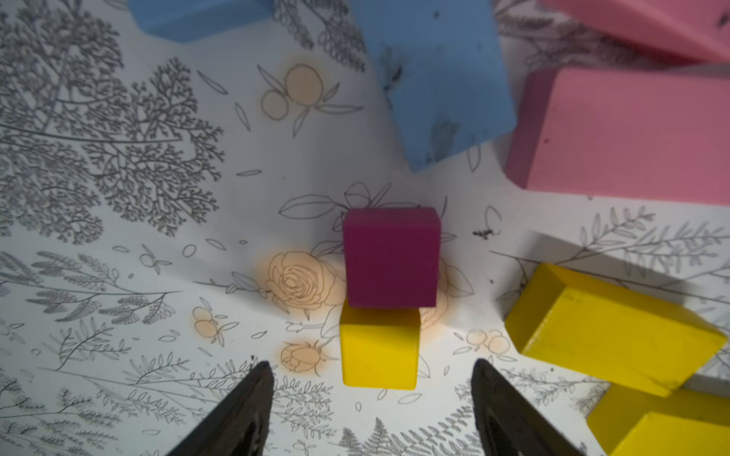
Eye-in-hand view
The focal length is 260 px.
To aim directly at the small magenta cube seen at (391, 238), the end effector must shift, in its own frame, up.
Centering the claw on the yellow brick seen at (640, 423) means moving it 108 millimetres right and 23 millimetres down.
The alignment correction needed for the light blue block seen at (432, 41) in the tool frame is 15 millimetres right and 97 millimetres up.
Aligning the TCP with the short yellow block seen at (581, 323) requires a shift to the right.
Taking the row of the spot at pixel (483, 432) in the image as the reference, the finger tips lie above it.
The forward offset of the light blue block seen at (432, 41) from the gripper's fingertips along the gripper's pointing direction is 9 millimetres.
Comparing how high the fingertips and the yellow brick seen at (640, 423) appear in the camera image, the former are higher.
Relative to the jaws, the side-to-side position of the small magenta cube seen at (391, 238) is 7 millimetres right.
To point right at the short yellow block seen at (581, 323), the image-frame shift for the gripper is up.
